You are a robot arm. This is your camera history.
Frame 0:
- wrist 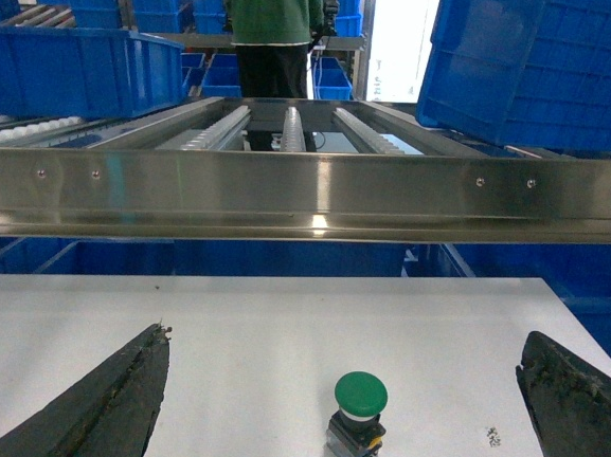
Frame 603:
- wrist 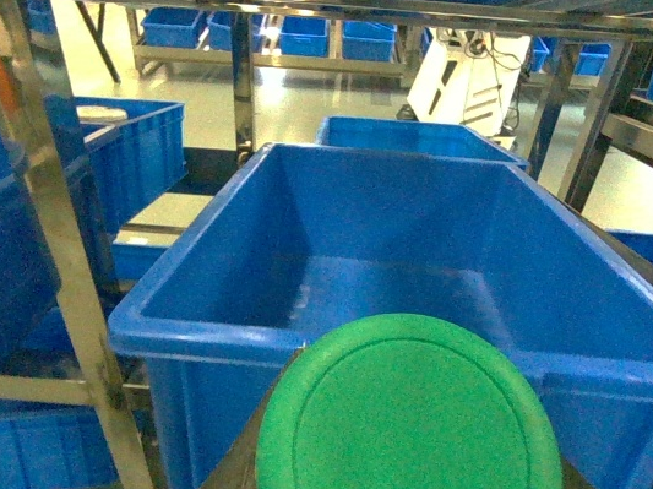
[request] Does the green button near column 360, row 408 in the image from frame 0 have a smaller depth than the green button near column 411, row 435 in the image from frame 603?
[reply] no
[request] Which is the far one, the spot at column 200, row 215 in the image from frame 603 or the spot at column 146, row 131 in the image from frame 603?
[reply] the spot at column 146, row 131 in the image from frame 603
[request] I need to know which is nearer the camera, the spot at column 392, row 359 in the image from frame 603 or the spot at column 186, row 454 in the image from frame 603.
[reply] the spot at column 392, row 359 in the image from frame 603
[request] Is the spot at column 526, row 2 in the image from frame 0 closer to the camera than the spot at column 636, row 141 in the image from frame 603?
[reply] yes
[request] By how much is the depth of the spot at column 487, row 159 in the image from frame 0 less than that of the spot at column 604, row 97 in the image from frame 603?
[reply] 52 centimetres
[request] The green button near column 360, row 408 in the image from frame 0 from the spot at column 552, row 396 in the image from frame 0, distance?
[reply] 23 centimetres
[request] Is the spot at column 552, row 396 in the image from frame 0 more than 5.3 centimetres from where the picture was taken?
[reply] yes
